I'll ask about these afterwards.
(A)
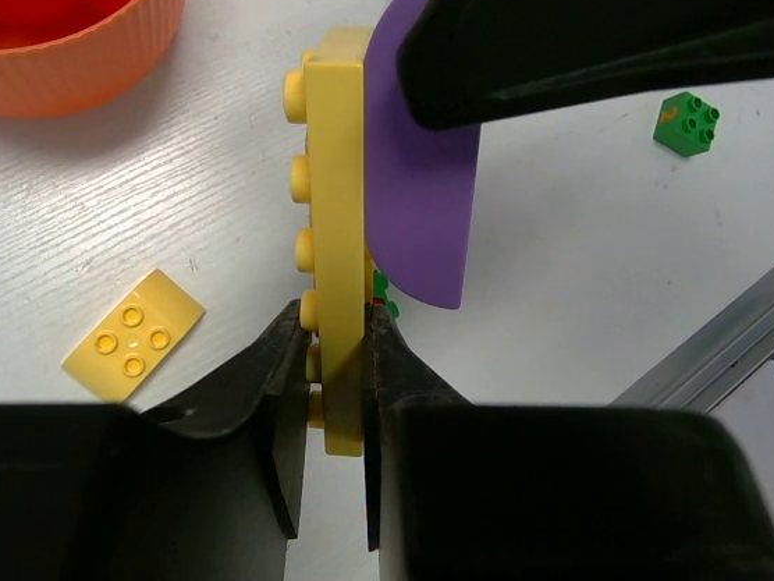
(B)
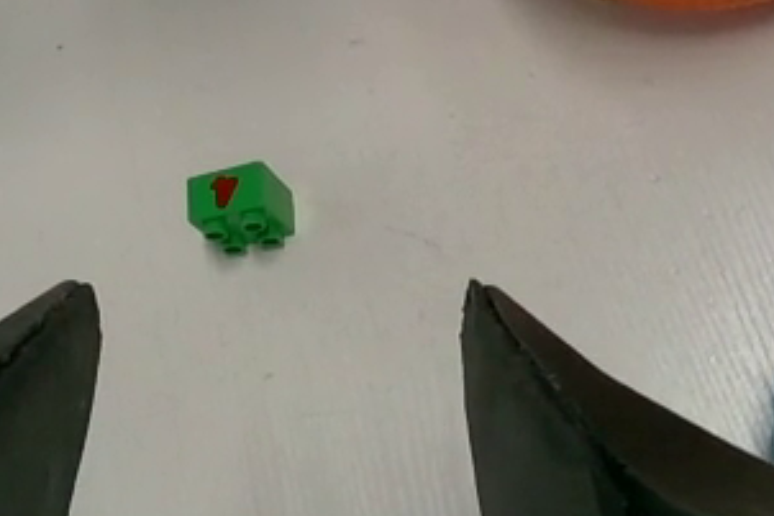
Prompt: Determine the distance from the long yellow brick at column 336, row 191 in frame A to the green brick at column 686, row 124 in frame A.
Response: About 349 millimeters apart.

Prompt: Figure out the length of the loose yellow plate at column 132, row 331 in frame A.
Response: My estimate is 62 millimeters.

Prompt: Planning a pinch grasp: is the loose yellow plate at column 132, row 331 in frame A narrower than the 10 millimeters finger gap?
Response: No.

